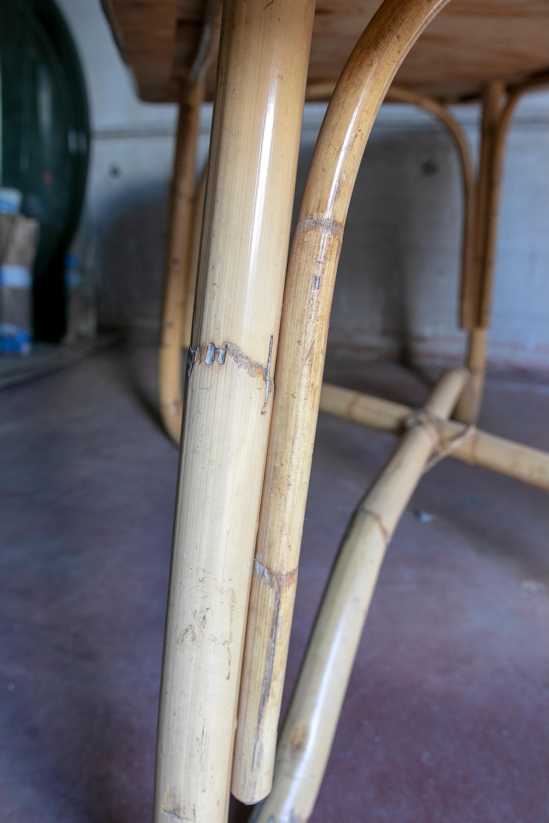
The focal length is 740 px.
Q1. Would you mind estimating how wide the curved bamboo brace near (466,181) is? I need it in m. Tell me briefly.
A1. Around 0.02 m, I'd say.

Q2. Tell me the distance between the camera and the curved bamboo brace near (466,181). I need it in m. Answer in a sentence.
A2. It's about 1.35 m away.

